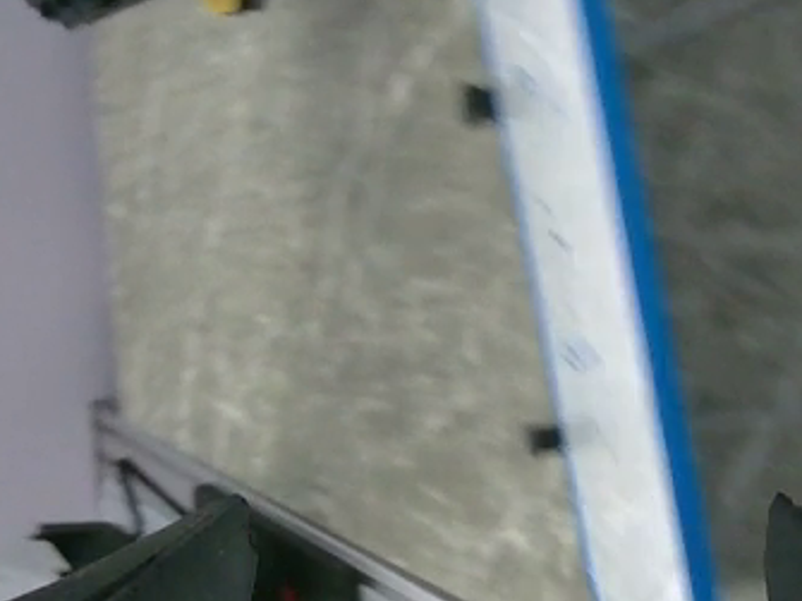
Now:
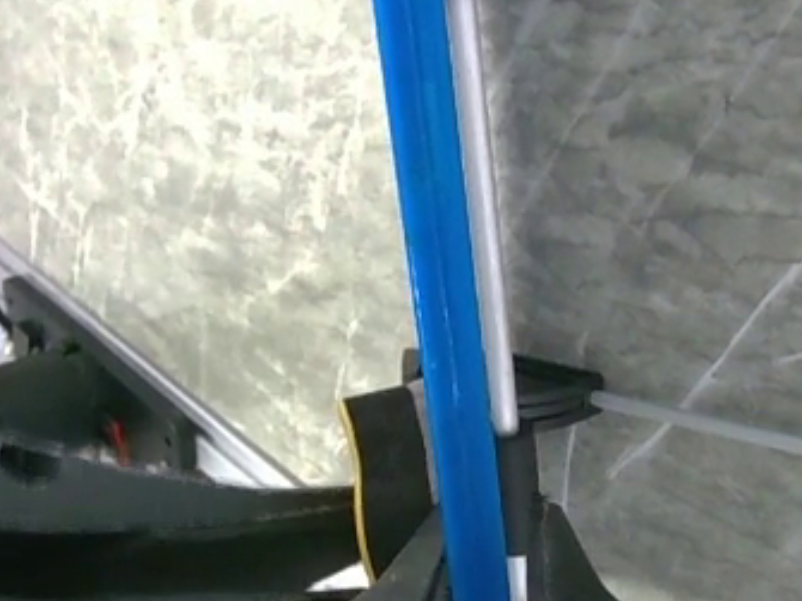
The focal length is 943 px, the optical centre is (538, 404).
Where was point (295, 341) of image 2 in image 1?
[453, 466]
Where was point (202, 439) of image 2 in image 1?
[364, 585]
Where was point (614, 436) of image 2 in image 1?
[723, 462]
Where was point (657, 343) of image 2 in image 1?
[747, 372]
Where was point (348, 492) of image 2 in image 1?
moved
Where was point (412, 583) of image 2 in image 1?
on the gripper
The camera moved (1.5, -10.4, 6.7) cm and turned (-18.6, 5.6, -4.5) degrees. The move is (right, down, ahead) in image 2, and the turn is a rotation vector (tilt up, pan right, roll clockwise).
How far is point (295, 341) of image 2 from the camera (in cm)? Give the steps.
In image 1: (453, 466)
Lens distortion: small
Without the rotation = (453, 466) rotated by (18.6, -5.6, 4.5) degrees = (361, 142)
Shift in y = 142 - 341 = -199 px
Pixels from centre = 142 - 404 = -262 px
Depth = (focal length * move down - pixels from centre * move ahead) / shift = (943 * (-10.4) - (-262) * 6.7) / (-199) = (-9807.2 - (-1755.4)) / (-199) = -8051.8 / (-199) = 40.5 cm
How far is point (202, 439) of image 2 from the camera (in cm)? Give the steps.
In image 1: (364, 585)
Lens distortion: small
Without the rotation = (364, 585) rotated by (18.6, -5.6, 4.5) degrees = (266, 258)
Shift in y = 258 - 439 = -181 px
Pixels from centre = 258 - 404 = -146 px
Depth = (focal length * move down - pixels from centre * move ahead) / shift = (943 * (-10.4) - (-146) * 6.7) / (-181) = (-9807.2 - (-978.2)) / (-181) = -8829 / (-181) = 48.8 cm
